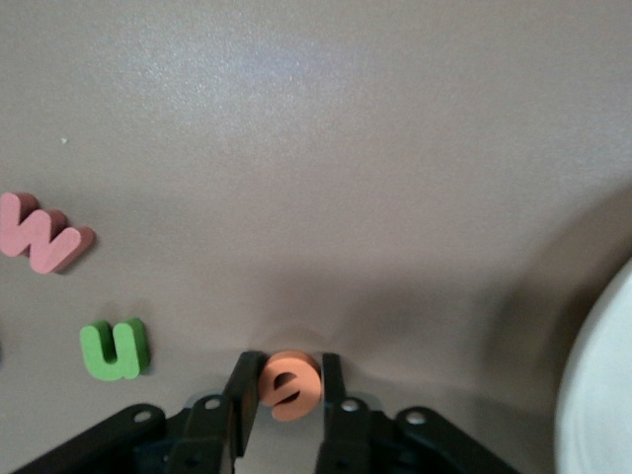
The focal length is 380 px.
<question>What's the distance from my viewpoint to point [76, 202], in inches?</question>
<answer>6.2</answer>
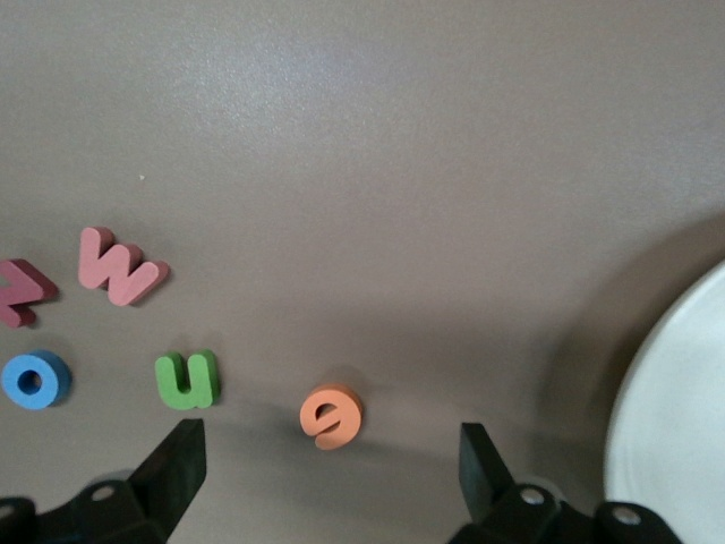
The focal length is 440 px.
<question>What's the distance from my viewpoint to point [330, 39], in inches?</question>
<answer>6.8</answer>
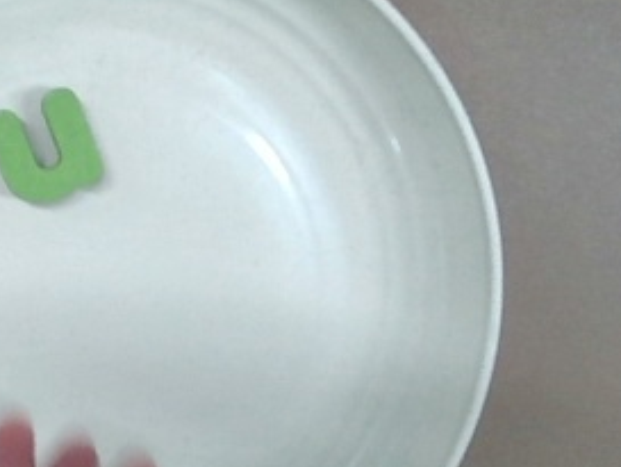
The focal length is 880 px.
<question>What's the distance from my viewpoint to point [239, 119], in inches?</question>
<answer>8.7</answer>
